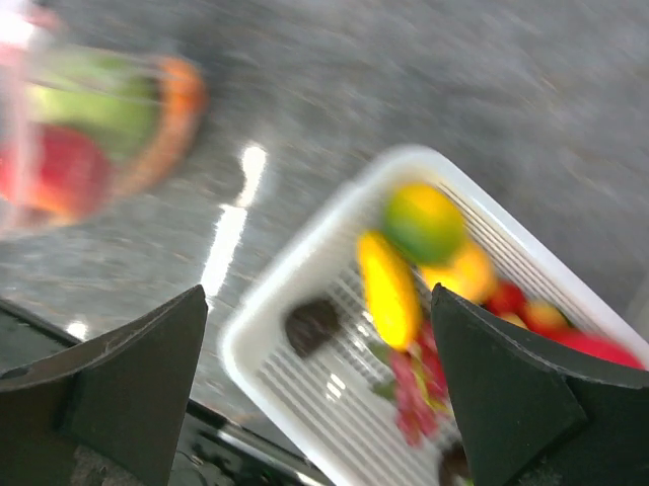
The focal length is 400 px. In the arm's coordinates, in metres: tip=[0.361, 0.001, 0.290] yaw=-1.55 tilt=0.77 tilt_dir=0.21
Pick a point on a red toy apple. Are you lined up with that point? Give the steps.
Red toy apple: at (68, 192)
Spot straight below the gripper: (363, 239)
Offset right in the picture ≈ -0.218 m
Offset up in the picture ≈ 0.045 m
Picture right, in the arm's axes = (cos(yaw), sin(yaw)) = (cos(-1.55), sin(-1.55)) = (0.021, -1.000)
Picture up, in the arm's axes = (-sin(yaw), cos(yaw)) = (1.000, 0.021)
Move = offset right · picture right + offset up · picture up = -0.218 · (0.021, -1.000) + 0.045 · (1.000, 0.021) = (0.040, 0.219) m
Goal = tip + move = (0.361, 0.001) + (0.040, 0.219) = (0.401, 0.220) m
Length of the move = √(0.040² + 0.219²) = 0.223 m
Lined up (within 0.02 m)? 0.223 ≥ 0.02, so no
